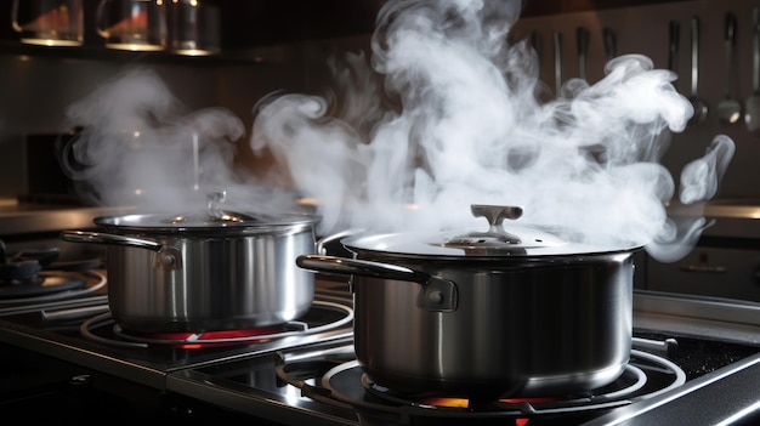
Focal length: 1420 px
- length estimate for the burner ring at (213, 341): 0.28 m.
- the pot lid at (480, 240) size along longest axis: 0.26 m.
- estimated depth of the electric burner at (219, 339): 1.45 m.
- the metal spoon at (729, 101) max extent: 0.26 m.
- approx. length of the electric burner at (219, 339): 0.28 m.
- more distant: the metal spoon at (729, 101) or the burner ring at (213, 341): The metal spoon.
